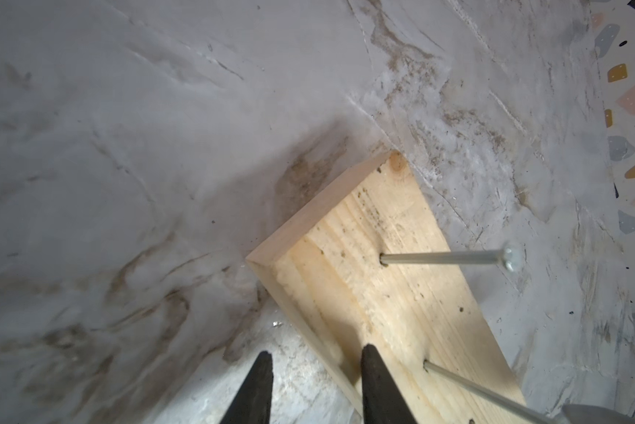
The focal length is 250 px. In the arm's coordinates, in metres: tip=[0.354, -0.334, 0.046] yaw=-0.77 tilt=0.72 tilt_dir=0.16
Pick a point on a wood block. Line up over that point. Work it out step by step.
Wood block: at (350, 302)
Spot straight below the gripper: (279, 338)
Offset right in the image ≈ 0.012 m
Offset up in the image ≈ 0.022 m
Image right, in the arm's axes = (cos(yaw), sin(yaw)) = (cos(-0.77), sin(-0.77)) = (0.718, -0.696)
Image up, in the arm's axes = (-sin(yaw), cos(yaw)) = (0.696, 0.718)
Move = offset right × image right + offset up × image up = 0.012 × (0.718, -0.696) + 0.022 × (0.696, 0.718) = (0.024, 0.007) m
Goal = tip + move = (0.354, -0.334) + (0.024, 0.007) = (0.378, -0.327) m
Distance to move = √(0.024² + 0.007²) = 0.025 m
Already lined up (within 0.02 m)? 0.025 ≥ 0.02, so no
